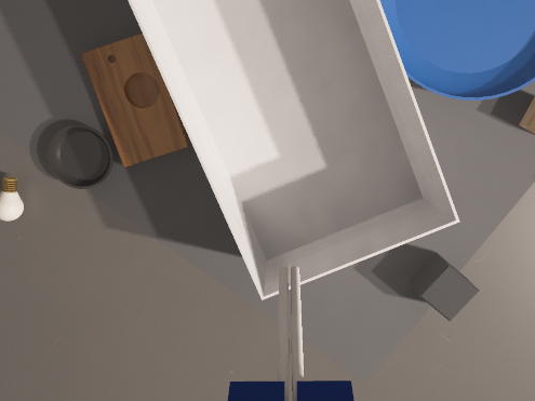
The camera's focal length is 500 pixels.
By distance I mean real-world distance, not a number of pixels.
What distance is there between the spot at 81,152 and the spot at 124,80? 8 cm
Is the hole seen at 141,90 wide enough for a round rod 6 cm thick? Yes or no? no
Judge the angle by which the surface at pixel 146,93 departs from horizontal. 0 degrees
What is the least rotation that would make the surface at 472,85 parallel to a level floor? 29 degrees
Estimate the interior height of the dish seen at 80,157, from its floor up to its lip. 1 cm
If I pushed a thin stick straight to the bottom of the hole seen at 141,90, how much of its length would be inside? 1 cm
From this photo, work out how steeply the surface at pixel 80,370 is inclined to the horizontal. 0 degrees
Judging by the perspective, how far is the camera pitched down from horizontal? 79 degrees
